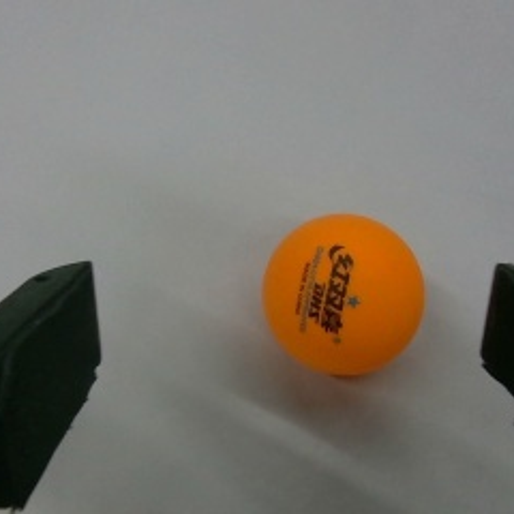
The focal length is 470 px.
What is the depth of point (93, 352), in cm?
8.8
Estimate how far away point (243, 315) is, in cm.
13.9
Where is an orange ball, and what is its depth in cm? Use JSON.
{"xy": [341, 283], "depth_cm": 10.0}
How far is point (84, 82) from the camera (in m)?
0.179
